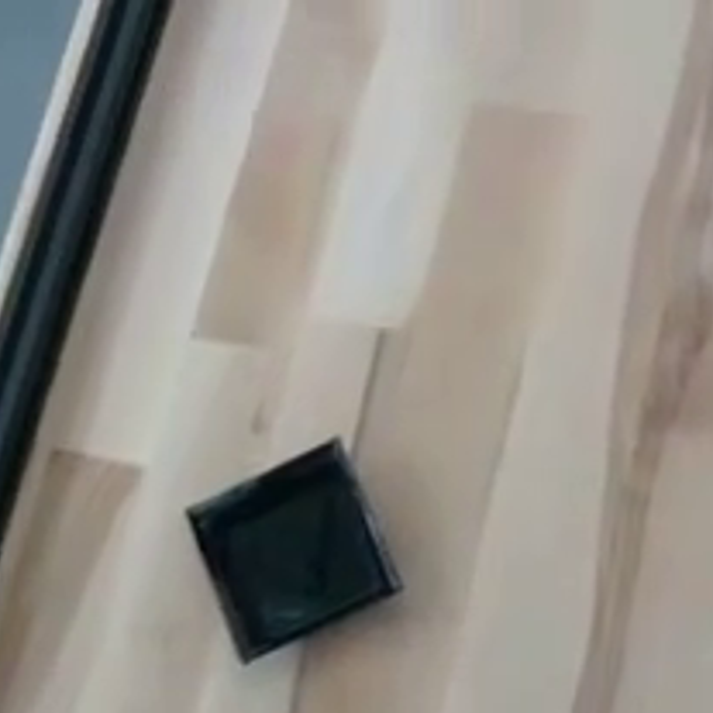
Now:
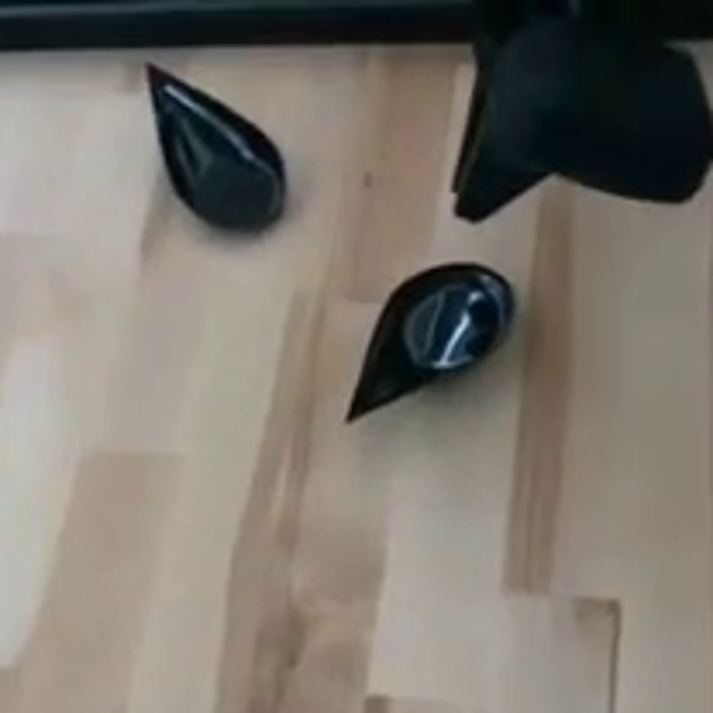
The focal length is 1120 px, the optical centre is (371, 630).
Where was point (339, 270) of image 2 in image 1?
out of view
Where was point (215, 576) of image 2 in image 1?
[618, 249]
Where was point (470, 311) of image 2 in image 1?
out of view
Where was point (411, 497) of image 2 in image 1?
out of view
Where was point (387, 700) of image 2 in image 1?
out of view
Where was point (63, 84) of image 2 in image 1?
out of view
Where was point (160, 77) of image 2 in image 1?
out of view
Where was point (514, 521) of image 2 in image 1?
out of view
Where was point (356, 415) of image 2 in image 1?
out of view
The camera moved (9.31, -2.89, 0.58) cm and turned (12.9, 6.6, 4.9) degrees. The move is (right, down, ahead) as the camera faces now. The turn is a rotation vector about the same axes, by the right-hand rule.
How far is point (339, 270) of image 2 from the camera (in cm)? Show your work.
Same point in image 1: out of view, so can't triangulate
Estimated depth ≈ 47.6 cm
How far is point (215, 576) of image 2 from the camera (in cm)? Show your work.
Same point in image 1: (618, 249)
Lens distortion: small
With the camera's turn undone = (618, 249) rotated by (-12.9, -6.6, -4.9) degrees = (456, 506)
Parallax in x = 456 - 215 = 241 px
Pixels from centre = 456 - 371 = 85 px
Depth = (focal length × move right - pixels from centre × move ahead) / parallax = (1120 × 9.31 - 85 × 0.58) / 241 = (10427.2 - 49.3) / 241 = 10377.9 / 241 = 43.1 cm
